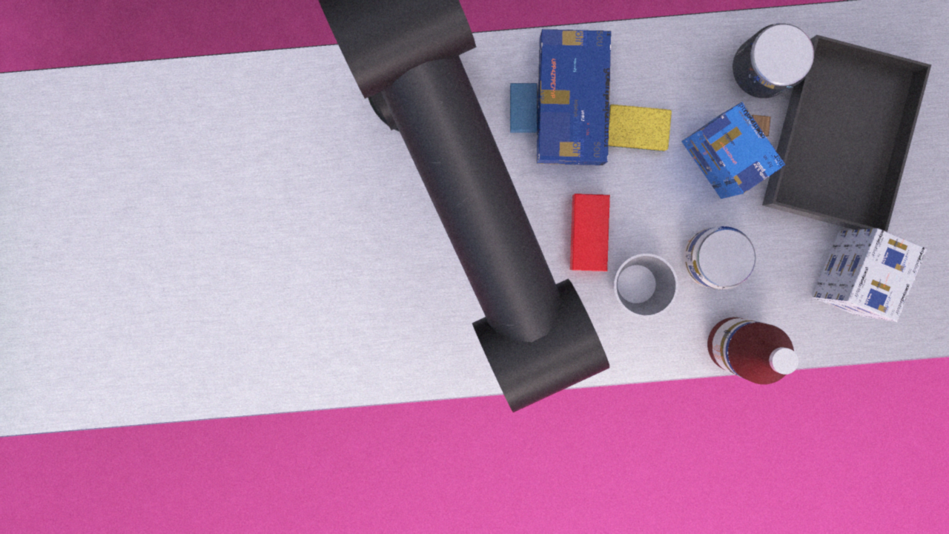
1. Determine the physical width of the jar @ (773, 60).
Approx. 0.3 feet.
2. Sanity check: how long is the block @ (589, 232) really?
Approx. 0.3 feet.
3. What's the straight distance from the block @ (589, 232) over to the cup @ (646, 285)?
Approx. 0.4 feet.
